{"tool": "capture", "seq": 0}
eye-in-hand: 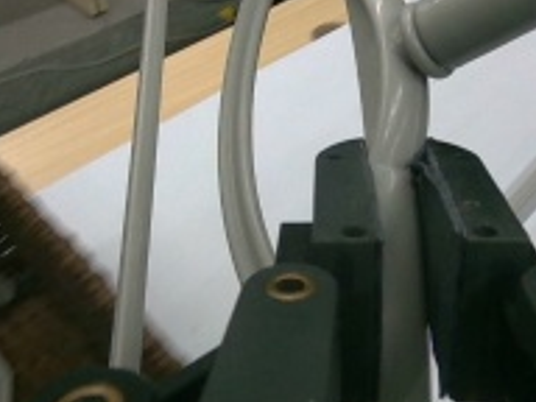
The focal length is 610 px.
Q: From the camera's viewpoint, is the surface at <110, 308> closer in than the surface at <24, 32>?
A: Yes
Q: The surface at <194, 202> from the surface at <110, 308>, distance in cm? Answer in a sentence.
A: Between the surface at <194, 202> and the surface at <110, 308>, the distance is 18.6 cm.
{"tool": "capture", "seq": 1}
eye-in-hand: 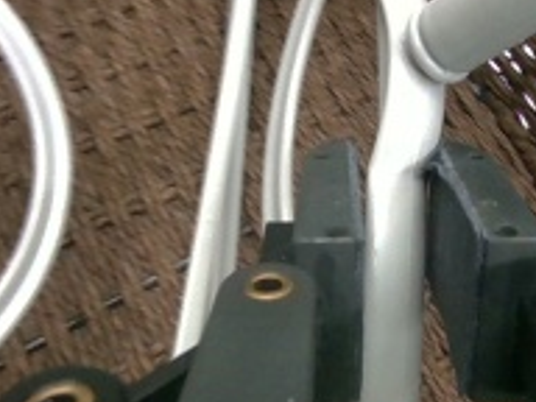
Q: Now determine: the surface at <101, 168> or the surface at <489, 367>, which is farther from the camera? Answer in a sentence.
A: In this photo, of the surface at <101, 168> and the surface at <489, 367>, the more distant one is the surface at <101, 168>.
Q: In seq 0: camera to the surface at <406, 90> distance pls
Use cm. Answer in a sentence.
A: The estimated depth of the surface at <406, 90> from the camera is 10.5 cm.
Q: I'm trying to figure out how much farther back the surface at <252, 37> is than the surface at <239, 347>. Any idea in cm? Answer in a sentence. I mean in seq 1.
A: Relative to the camera, the surface at <252, 37> is deeper than the surface at <239, 347> by 16.7 cm.
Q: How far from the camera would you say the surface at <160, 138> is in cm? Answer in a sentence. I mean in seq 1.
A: The surface at <160, 138> appears at a camera distance of 21.9 cm.
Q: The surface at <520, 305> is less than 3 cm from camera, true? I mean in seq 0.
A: No
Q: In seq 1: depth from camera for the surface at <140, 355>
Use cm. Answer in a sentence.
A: Seen from the camera, the surface at <140, 355> lies at a depth of 19.6 cm.
